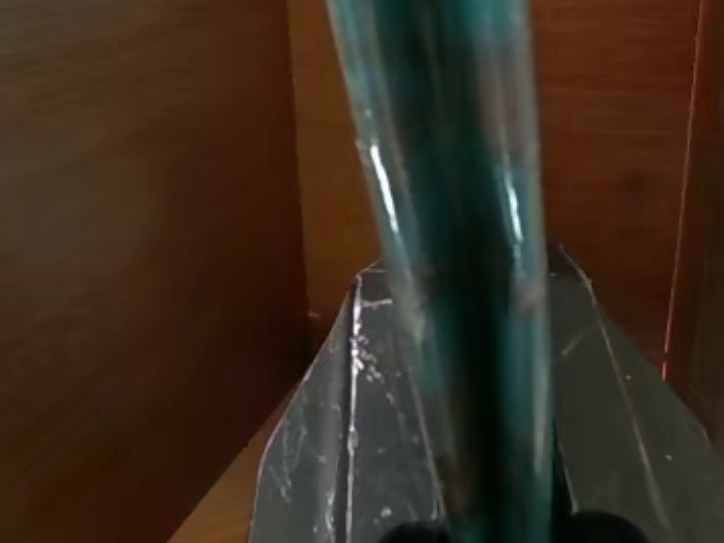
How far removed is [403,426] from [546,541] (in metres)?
0.014

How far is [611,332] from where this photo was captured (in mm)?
78

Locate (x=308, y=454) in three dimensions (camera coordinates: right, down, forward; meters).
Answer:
(-0.004, 0.015, 0.068)

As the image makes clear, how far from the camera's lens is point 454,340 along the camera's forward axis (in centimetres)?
6.2

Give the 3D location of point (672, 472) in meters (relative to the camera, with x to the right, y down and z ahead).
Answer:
(0.025, 0.016, 0.065)

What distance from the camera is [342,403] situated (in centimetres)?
7.2

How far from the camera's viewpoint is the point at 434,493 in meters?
0.062

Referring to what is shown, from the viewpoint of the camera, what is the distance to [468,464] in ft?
0.210

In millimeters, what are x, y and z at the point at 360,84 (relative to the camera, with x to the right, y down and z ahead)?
(0, -14, 61)

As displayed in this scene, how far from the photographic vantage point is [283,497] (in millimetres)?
65

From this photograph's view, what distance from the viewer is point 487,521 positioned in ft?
0.210

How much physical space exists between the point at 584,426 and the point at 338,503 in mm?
22

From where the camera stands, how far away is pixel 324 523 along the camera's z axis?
2.45 inches

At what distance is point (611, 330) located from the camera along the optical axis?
0.079 meters
